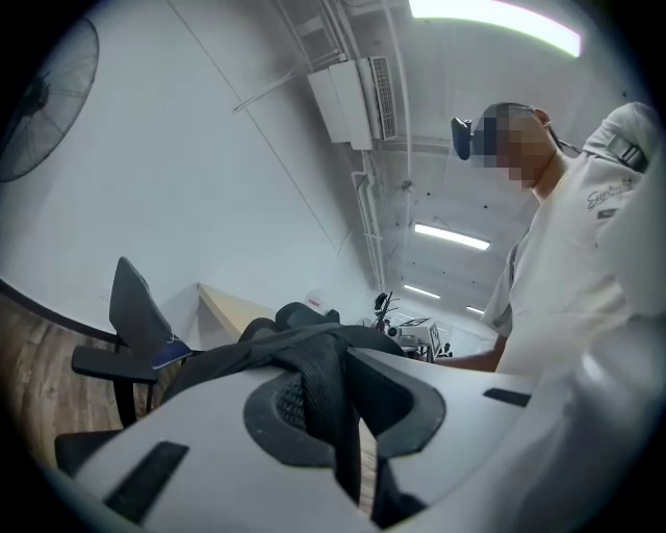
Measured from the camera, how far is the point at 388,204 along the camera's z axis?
3.265m

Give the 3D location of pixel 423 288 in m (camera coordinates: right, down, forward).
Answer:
(3.524, 0.823, 5.899)

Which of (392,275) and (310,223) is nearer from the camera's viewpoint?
(310,223)

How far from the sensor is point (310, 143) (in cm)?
164.4

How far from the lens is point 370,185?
6.822ft

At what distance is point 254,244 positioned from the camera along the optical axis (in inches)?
59.21

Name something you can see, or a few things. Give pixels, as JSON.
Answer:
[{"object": "bag", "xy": [303, 331]}]

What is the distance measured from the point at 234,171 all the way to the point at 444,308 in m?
7.431

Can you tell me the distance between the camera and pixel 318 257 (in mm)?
2562

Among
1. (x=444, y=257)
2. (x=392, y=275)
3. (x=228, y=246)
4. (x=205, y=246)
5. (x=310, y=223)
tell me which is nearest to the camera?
(x=205, y=246)

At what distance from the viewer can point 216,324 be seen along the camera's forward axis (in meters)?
1.341

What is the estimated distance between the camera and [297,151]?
1537mm

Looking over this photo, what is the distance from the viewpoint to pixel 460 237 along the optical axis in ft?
6.761

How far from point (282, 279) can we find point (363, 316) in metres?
4.890

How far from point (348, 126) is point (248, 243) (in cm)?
168.2

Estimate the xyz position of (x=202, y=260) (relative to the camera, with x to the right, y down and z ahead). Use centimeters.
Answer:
(-112.9, -6.7, 109.7)

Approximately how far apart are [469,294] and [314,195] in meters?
6.093
